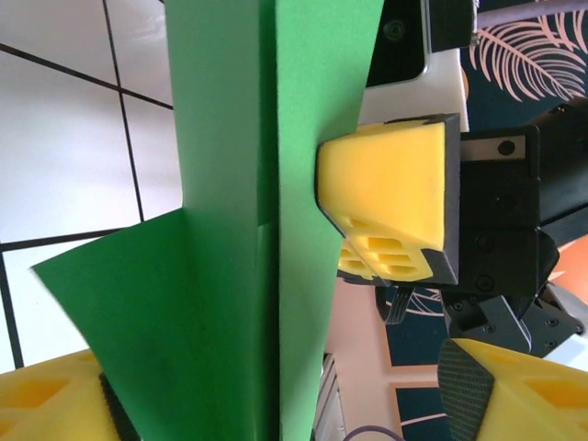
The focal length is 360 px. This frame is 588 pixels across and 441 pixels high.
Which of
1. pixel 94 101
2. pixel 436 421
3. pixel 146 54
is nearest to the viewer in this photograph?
pixel 94 101

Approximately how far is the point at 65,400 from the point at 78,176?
18.3 centimetres

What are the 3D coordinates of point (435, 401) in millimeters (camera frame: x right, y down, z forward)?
(269, 336, 680)

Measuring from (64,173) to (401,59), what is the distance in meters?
0.187

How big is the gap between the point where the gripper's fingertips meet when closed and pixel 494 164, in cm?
10.8

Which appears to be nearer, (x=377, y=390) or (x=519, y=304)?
(x=519, y=304)

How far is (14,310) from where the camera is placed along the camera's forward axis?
0.169 meters

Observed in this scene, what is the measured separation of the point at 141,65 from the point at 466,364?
0.300 metres

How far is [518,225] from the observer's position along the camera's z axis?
136 mm

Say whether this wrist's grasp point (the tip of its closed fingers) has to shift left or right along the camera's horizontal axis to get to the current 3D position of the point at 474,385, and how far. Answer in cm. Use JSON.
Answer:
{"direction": "right", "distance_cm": 3.8}

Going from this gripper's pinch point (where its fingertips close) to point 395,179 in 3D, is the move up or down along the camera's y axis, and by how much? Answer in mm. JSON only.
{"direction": "up", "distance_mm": 44}

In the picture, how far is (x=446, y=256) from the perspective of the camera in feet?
0.319

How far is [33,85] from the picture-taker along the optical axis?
19.4cm

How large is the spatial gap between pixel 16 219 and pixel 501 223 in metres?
0.218

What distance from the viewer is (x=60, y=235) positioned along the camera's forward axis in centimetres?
19.7

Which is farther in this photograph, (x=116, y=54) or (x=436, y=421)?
(x=436, y=421)

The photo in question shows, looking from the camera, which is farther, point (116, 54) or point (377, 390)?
point (377, 390)

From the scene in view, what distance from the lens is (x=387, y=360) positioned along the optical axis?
69.9cm

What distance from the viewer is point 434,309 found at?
66.5 cm

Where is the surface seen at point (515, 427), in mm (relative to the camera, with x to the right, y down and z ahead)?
(40, 37, 65)

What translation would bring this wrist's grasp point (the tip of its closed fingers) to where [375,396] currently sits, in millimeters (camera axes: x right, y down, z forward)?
(162, 308, 617)

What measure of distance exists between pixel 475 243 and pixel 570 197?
92 millimetres

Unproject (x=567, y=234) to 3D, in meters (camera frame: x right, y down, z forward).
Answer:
(0.152, 0.007, 0.199)

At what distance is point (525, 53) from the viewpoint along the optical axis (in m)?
0.597

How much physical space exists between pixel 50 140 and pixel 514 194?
0.756 feet

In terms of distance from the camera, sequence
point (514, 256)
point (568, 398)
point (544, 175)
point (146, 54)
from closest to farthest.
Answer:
point (568, 398) → point (514, 256) → point (544, 175) → point (146, 54)

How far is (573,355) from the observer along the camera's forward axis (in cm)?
22.6
